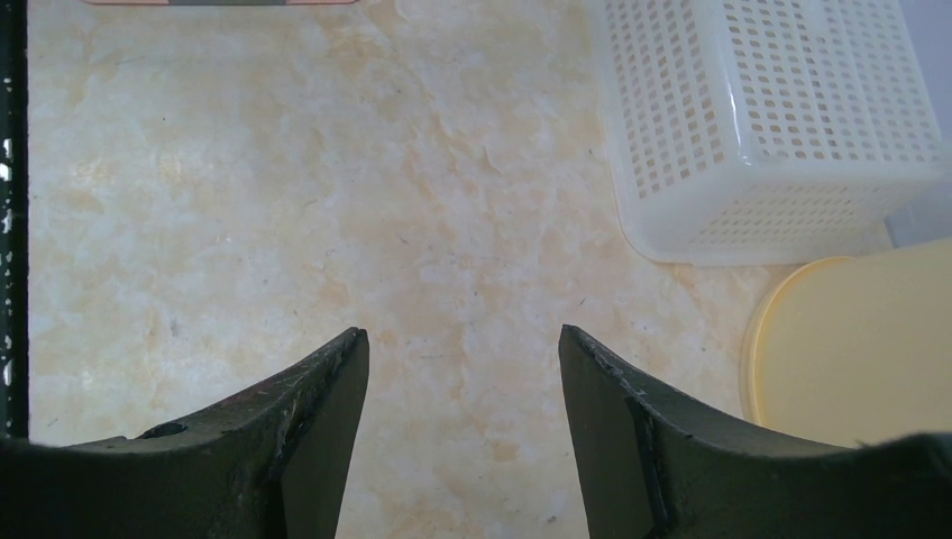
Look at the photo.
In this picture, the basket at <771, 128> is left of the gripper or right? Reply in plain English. Right for the basket at <771, 128>.
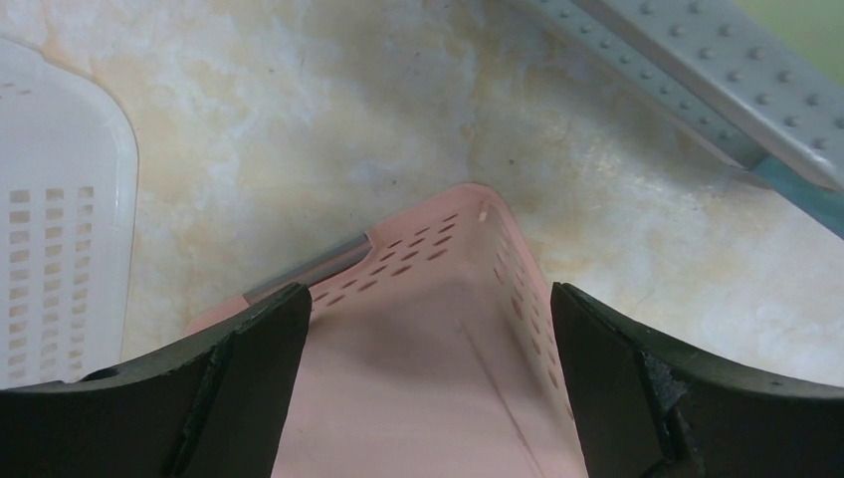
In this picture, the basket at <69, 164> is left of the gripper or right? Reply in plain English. Left for the basket at <69, 164>.
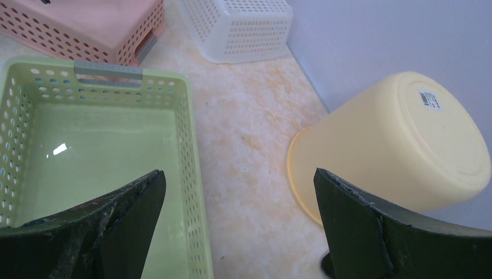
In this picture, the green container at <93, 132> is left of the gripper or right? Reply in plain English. Left for the green container at <93, 132>.
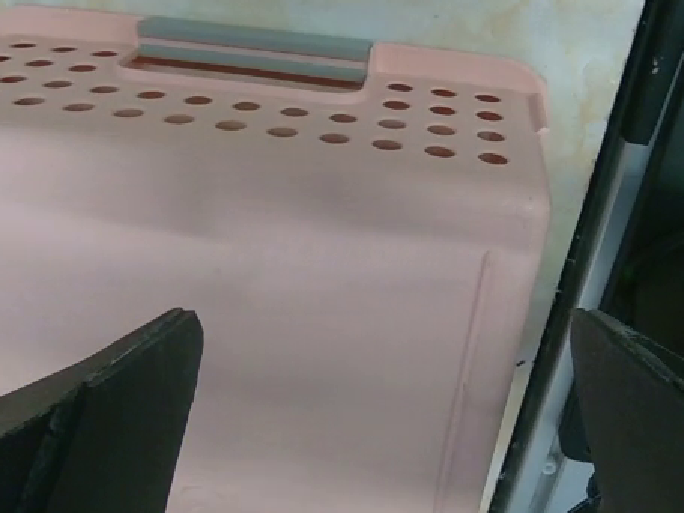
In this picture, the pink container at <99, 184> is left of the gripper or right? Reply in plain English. Left for the pink container at <99, 184>.
